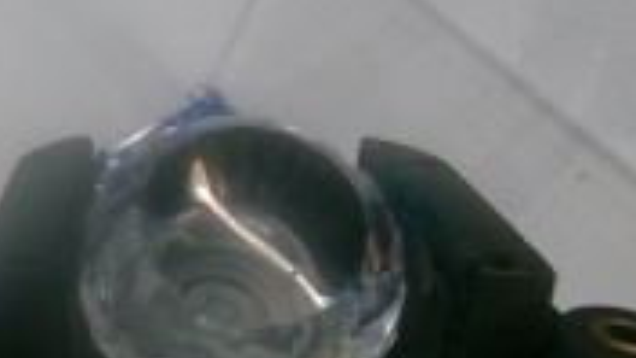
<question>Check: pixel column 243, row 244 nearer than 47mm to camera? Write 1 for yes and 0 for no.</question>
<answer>0</answer>
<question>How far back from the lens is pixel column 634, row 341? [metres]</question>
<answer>Depth: 0.08m.</answer>
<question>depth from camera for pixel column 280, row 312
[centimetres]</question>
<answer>Maybe 9cm.</answer>
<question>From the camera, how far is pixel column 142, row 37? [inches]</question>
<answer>Somewhere near 8in.</answer>
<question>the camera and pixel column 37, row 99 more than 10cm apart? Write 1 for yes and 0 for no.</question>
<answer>1</answer>
